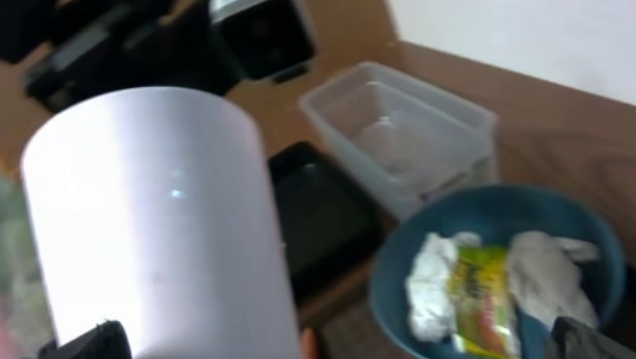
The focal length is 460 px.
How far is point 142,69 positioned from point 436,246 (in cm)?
33.0

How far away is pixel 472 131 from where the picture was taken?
508mm

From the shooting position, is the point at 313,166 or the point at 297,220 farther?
the point at 313,166

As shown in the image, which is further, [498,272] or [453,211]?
[453,211]

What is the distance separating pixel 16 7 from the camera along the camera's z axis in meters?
0.24

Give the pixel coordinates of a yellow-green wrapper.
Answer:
[481,302]

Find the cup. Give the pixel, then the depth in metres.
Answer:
[159,244], 0.121 metres

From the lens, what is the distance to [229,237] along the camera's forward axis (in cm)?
12.6

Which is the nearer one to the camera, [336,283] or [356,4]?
[336,283]

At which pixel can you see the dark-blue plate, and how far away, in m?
[605,288], 0.329 m

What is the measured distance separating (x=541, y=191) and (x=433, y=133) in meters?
0.22

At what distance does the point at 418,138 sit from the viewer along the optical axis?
0.66 m

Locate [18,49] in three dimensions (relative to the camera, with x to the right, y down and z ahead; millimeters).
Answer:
(-159, -69, 246)

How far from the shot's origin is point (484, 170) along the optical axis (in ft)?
1.55

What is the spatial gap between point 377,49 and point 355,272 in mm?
633

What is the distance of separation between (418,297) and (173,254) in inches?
13.03

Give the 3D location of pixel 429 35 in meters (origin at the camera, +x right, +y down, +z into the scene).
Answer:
(0.215, -0.277, 0.879)

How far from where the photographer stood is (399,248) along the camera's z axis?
0.45m

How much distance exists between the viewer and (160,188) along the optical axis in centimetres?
12.1

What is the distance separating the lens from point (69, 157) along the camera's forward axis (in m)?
0.13
